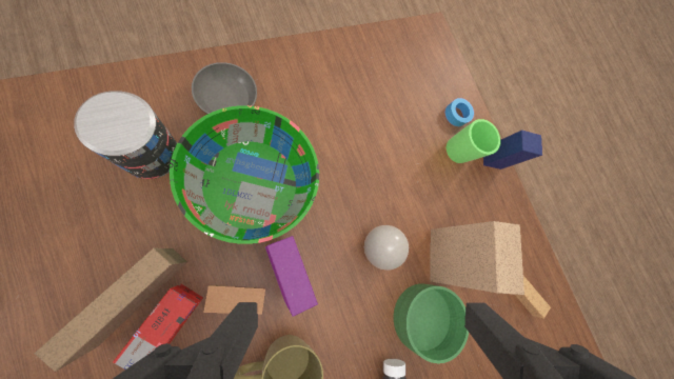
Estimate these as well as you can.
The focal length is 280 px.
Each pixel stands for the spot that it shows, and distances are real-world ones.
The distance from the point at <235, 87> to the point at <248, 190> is 17 centimetres.
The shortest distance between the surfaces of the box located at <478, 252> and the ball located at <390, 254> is 6 centimetres.
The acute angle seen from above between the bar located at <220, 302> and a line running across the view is 5 degrees.
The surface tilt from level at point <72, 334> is 0 degrees.
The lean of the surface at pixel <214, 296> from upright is 90 degrees.
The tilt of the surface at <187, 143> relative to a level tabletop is 83 degrees.
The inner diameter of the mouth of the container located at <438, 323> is 10 centimetres.
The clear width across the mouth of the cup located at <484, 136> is 6 centimetres.
